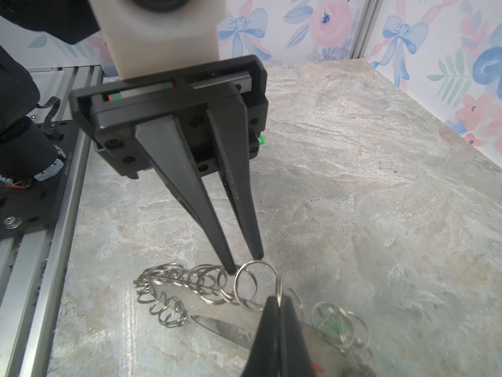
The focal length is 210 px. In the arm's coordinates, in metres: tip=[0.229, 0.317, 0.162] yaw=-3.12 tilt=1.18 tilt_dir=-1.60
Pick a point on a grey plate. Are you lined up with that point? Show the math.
Grey plate: pixel (221, 324)
Going straight down, the gripper lands at: (258, 349)
Error right in the image ≈ -0.038 m
Error up in the image ≈ 0.018 m
Image right, in the arm's axes = (cos(yaw), sin(yaw)) = (cos(-3.12), sin(-3.12)) = (-1.000, -0.022)
Image up, in the arm's axes = (-sin(yaw), cos(yaw)) = (0.022, -1.000)
Move = error right × image right + error up × image up = -0.038 × (-1.000, -0.022) + 0.018 × (0.022, -1.000) = (0.038, -0.017) m
New position = tip + move = (0.229, 0.317) + (0.038, -0.017) = (0.267, 0.300) m
Length of the move = √(0.038² + (-0.017)²) = 0.042 m
Lined up (within 0.02 m)? 0.042 ≥ 0.02, so no
